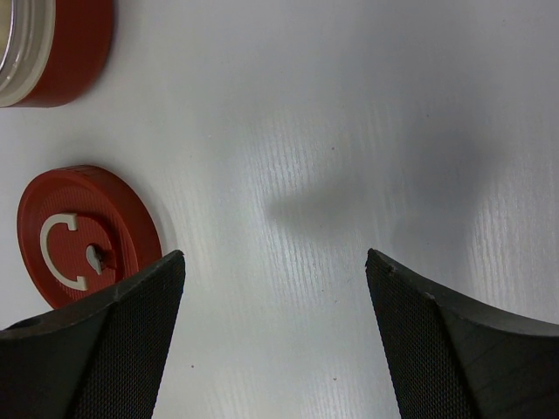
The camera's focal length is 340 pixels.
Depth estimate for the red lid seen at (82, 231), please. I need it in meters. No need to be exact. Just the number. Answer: 0.22
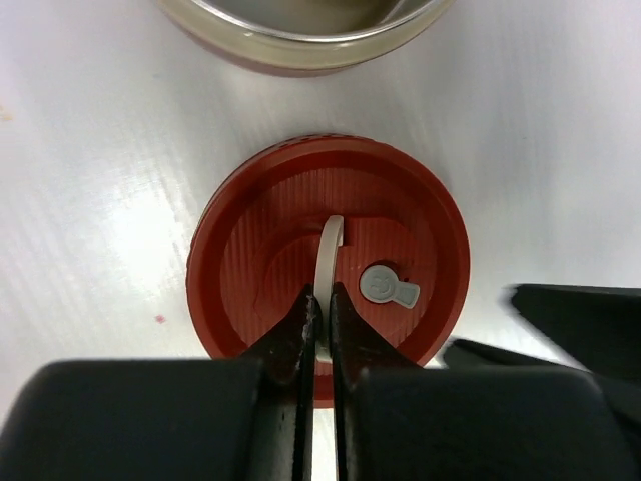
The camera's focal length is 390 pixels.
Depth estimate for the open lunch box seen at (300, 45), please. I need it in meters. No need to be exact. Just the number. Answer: 0.10
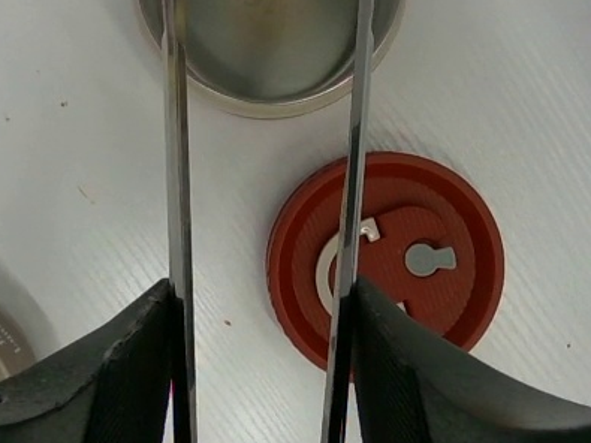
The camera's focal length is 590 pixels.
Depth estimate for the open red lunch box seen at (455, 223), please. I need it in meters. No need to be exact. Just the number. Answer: 0.29
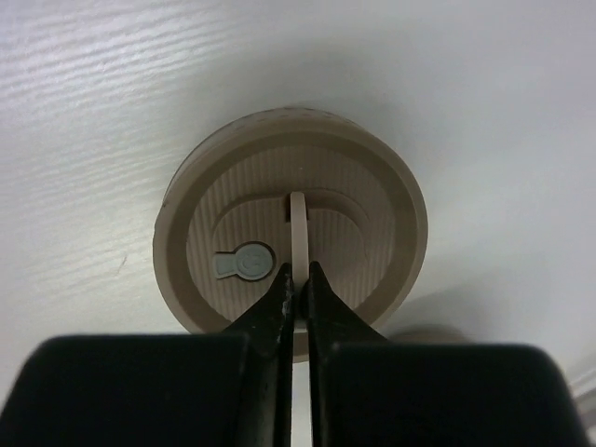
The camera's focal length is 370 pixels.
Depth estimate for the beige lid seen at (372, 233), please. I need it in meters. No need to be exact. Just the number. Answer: 0.16
